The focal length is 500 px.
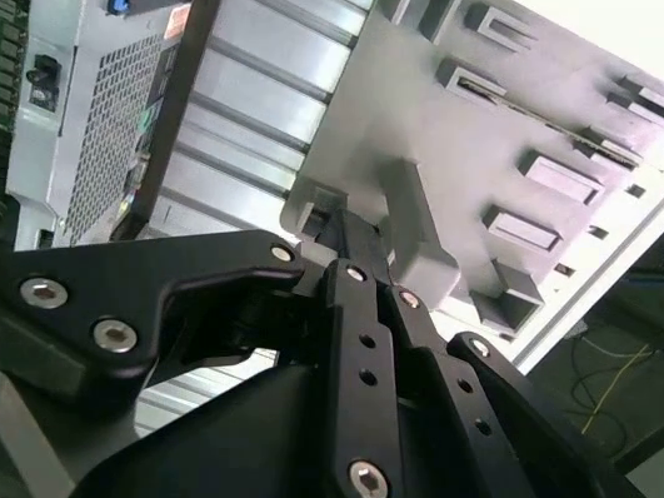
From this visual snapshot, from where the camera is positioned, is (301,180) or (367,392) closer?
(367,392)

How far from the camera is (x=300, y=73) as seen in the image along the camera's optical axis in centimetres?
33.8

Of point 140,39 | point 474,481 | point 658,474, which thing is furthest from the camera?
point 658,474

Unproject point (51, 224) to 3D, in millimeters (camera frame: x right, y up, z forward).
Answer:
(-129, 11, 223)

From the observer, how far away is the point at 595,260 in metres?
0.408

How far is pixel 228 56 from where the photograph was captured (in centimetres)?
33.2

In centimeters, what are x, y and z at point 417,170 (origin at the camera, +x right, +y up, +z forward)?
(5.9, 5.5, 35.1)

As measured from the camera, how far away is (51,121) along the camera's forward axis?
0.604 feet

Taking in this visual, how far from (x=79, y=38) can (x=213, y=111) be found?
0.600 ft

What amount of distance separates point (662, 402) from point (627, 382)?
173 millimetres

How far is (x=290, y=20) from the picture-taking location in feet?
1.055

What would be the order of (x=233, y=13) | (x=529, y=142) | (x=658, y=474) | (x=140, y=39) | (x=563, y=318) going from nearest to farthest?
1. (x=140, y=39)
2. (x=233, y=13)
3. (x=529, y=142)
4. (x=563, y=318)
5. (x=658, y=474)

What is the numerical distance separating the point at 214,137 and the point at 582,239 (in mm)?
297

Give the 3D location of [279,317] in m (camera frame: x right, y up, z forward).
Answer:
(-0.012, -0.016, 0.113)

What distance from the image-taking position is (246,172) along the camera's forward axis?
14.72 inches

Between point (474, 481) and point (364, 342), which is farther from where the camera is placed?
point (364, 342)

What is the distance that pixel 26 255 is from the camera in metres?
0.077

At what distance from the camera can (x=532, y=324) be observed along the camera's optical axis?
1.455 feet

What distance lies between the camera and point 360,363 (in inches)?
3.47

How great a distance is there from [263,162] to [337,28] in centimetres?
10.6

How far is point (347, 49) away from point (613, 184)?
21.7cm

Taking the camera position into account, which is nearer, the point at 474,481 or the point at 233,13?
the point at 474,481

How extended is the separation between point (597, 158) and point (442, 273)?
0.166 meters
